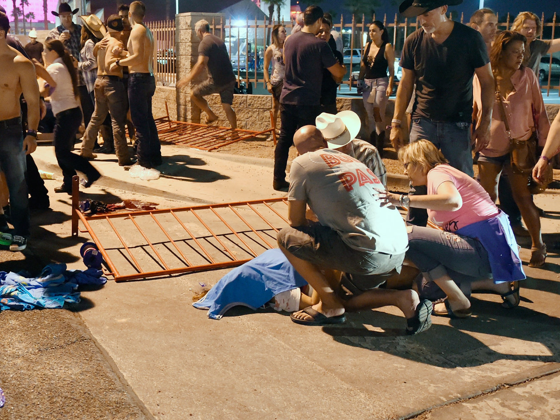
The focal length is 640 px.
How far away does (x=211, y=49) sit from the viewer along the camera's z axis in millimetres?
10953

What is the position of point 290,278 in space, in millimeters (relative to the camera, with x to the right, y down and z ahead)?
(67, 489, 4648)

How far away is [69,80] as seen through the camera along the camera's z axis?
7.41m

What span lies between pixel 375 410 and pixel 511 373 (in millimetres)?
949

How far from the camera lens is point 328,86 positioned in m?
8.05

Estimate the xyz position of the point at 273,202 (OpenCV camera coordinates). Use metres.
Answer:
(-0.08, -0.09, 7.57)

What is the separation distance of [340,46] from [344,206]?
8.51m

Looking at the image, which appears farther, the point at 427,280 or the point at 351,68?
the point at 351,68

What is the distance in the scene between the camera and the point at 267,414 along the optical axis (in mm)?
3237

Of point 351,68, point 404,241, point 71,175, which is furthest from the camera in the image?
point 351,68

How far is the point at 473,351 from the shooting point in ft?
13.5

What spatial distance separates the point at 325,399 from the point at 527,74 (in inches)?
150

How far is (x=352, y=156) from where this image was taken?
479 centimetres

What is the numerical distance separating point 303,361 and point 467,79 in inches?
112

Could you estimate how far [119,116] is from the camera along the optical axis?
8803 millimetres

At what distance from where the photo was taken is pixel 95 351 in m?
3.84

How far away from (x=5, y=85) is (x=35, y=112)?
39 centimetres

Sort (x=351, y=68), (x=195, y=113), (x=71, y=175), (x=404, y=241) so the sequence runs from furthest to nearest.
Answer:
(x=195, y=113)
(x=351, y=68)
(x=71, y=175)
(x=404, y=241)

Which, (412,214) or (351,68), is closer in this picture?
(412,214)

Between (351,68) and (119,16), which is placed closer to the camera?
(119,16)

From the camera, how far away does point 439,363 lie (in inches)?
155

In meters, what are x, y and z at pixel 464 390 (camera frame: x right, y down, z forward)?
(0.98, 0.96, 3.58)

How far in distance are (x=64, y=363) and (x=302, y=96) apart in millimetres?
4779
